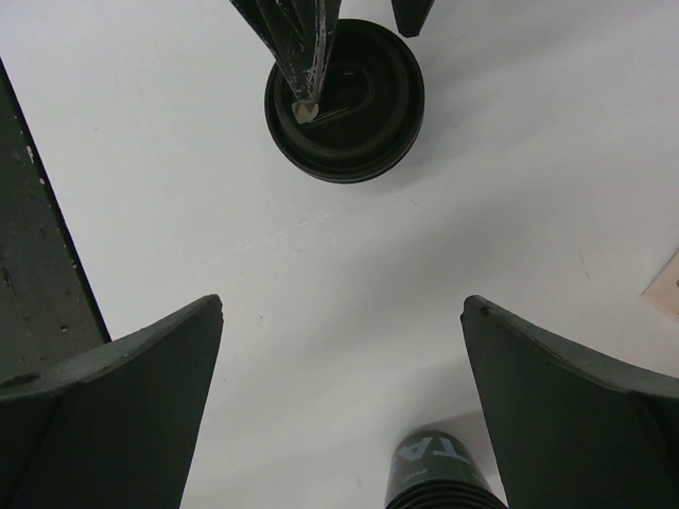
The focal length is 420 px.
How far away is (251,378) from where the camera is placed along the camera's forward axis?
13.86 inches

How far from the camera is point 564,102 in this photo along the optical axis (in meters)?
0.310

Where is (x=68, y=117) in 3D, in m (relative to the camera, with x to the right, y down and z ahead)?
(-0.234, -0.119, 0.348)

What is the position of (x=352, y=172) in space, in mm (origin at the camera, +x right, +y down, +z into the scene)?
(5, -47, 228)

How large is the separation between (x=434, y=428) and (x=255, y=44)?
344mm

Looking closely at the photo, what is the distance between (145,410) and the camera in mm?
94

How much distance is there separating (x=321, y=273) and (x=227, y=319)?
9.0 cm

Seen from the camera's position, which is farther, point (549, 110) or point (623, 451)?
point (549, 110)

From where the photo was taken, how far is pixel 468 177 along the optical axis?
0.321 meters

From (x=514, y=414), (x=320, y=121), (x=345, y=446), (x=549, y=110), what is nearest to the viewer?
(x=514, y=414)

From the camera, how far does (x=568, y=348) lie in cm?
9.5

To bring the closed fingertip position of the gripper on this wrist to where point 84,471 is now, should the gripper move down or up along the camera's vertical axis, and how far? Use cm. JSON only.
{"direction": "down", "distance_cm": 2.1}

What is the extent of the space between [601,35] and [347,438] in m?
0.371

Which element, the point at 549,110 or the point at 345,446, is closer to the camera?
the point at 549,110

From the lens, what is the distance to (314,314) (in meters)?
0.342

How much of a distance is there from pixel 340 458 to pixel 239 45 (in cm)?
35.1

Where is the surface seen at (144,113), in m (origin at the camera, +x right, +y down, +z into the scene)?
(-0.166, -0.119, 0.342)

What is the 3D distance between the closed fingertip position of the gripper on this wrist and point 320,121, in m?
0.114

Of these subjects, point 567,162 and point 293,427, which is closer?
point 567,162

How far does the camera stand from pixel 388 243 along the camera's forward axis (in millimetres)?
331

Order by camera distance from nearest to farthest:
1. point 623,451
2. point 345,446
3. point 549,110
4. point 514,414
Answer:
point 623,451 → point 514,414 → point 549,110 → point 345,446

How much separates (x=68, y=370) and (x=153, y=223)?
291 millimetres

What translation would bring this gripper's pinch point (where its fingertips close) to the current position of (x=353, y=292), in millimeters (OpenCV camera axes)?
(9, 11, 188)

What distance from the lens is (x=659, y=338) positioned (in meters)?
0.317

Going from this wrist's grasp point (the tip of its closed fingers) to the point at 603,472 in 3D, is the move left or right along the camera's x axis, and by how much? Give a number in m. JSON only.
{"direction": "right", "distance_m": 0.045}

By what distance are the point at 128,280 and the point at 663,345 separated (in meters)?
0.437

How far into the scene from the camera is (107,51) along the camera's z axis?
340 mm
